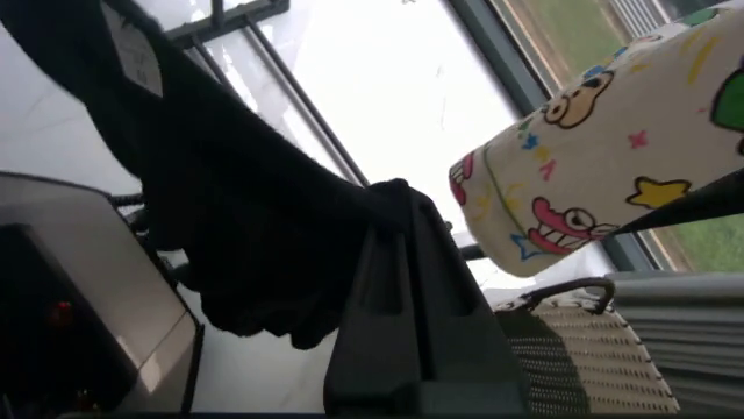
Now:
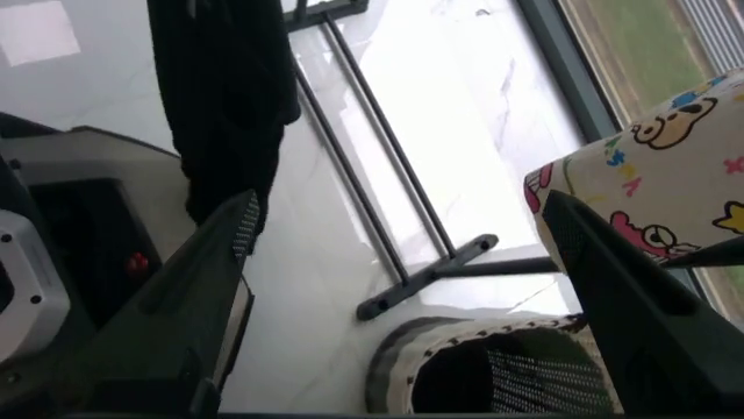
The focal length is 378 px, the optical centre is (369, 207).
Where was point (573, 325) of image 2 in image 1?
[529, 303]
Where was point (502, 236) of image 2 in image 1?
[454, 224]
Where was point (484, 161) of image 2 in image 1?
[429, 149]
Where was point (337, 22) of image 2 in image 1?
[260, 25]
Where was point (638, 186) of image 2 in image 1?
[553, 169]
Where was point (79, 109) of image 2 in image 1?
out of view
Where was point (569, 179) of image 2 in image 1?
[489, 168]
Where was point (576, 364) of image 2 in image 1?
[541, 339]
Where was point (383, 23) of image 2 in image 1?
[311, 25]
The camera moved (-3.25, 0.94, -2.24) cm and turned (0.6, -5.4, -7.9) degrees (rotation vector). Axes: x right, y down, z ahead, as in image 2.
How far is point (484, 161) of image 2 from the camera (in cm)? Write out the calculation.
In image 1: (429, 149)
Lens distortion: small
With the camera's turn undone = (429, 149) rotated by (-0.6, 5.4, 7.9) degrees = (473, 163)
Disparity in x = 473 − 484 = -11 px
Pixels from centre = 473 − 369 = 104 px
Depth = (focal length × move right − pixels from centre × move ahead) / disparity = (378 × (-3.25) − 104 × (-2.24)) / (-11) = (-1228.5 − (-232.96)) / (-11) = -995.54 / (-11) = 90.5 cm
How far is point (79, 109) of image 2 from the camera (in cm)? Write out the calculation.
In image 1: out of view, so can't triangulate
Estimated depth ≈ 73.0 cm
